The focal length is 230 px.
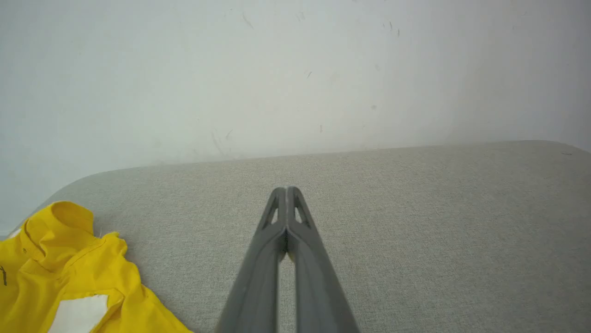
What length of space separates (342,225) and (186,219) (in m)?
0.203

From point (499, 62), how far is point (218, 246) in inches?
26.95

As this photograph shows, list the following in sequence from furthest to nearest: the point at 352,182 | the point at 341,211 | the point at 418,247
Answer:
the point at 352,182
the point at 341,211
the point at 418,247

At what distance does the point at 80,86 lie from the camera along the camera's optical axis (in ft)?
1.575

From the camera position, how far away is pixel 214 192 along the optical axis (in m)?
0.355

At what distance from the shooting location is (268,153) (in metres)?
0.603

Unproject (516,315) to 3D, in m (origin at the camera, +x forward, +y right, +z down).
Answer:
(0.188, 0.196, 0.136)

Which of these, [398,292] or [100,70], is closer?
[398,292]

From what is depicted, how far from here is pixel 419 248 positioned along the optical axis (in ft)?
0.810

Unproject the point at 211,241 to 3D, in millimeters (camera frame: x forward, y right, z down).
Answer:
(267, -96, 94)

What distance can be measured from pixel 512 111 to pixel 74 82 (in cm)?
105.0

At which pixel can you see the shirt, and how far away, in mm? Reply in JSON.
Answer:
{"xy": [69, 272], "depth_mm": 235}

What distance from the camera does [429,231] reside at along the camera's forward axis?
26.5 cm

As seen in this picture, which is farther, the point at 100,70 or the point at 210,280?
the point at 100,70

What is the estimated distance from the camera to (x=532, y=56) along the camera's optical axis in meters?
0.491

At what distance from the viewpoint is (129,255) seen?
0.848ft

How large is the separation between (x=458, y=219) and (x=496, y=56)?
1.468ft

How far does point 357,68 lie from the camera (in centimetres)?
49.3
